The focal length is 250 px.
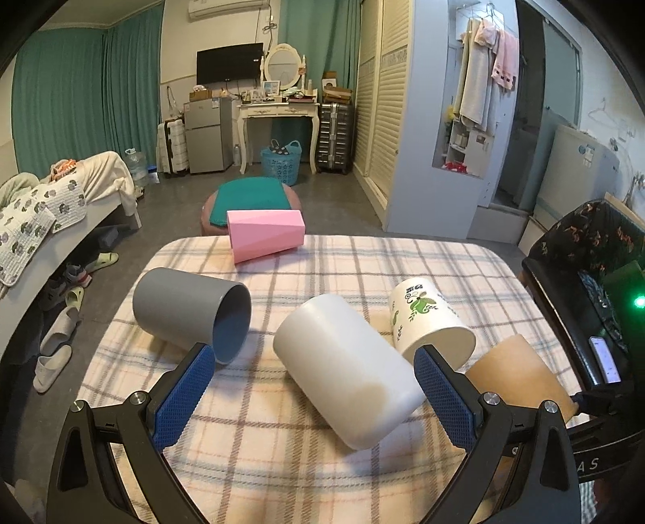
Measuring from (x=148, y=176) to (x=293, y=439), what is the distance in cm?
302.8

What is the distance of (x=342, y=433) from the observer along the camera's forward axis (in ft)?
0.434

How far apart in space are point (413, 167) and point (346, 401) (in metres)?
1.333

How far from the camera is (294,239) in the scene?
32.5cm

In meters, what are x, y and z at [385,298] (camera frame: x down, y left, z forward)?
(0.026, -0.084, 0.280)

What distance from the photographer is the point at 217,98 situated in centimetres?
180.7

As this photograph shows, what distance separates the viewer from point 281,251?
343 mm

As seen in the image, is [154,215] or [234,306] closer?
[234,306]

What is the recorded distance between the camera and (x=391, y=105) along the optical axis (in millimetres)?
1204

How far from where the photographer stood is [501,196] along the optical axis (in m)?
1.517

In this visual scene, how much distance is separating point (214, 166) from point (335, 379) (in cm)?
268.4

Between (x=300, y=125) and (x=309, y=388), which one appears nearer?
(x=309, y=388)

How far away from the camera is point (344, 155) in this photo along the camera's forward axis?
2.181 meters

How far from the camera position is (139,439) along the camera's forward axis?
0.143ft

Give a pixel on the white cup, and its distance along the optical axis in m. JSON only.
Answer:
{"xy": [347, 371], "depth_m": 0.140}

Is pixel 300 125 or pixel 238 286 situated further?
pixel 300 125

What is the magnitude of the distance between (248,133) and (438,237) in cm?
207.0

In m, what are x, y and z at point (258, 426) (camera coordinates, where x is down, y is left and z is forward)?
(0.117, 0.042, 0.165)
